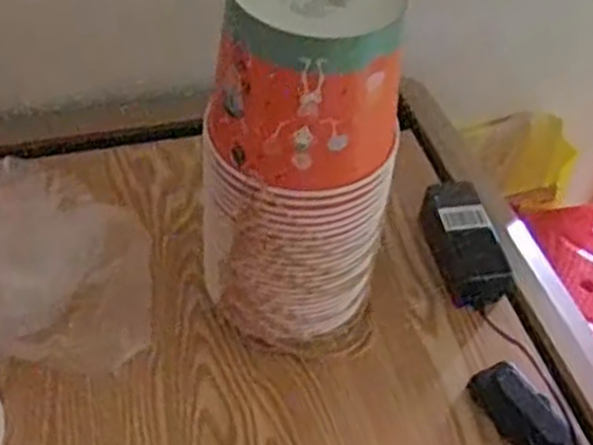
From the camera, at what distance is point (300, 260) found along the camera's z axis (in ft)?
2.202

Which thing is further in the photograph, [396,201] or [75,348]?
[396,201]

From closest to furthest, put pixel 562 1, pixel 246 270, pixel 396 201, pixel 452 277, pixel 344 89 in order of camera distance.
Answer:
pixel 344 89 → pixel 246 270 → pixel 452 277 → pixel 396 201 → pixel 562 1

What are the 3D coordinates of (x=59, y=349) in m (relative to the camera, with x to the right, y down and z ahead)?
(-0.212, 0.114, 0.714)

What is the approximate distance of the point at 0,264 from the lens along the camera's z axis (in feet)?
2.305

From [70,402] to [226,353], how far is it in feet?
0.479

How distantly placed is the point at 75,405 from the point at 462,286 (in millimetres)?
385

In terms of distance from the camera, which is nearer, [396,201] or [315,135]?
[315,135]

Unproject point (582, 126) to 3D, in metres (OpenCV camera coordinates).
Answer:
(0.496, -0.167, 1.394)

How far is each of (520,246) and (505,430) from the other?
0.263 meters

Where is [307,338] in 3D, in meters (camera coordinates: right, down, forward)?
(0.010, 0.110, 0.761)

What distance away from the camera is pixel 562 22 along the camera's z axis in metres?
1.333

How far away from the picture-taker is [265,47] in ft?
1.808

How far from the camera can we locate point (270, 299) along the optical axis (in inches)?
27.47

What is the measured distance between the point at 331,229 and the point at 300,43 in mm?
172

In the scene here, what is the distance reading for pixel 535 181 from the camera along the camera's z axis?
1.245m

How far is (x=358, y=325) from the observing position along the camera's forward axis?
0.777m

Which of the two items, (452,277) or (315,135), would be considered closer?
(315,135)

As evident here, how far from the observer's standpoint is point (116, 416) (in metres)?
0.692

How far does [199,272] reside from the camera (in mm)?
807

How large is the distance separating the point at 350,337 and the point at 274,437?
127 millimetres

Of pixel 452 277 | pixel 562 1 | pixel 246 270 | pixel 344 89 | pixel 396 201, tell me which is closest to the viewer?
pixel 344 89

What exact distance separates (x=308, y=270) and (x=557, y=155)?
715mm
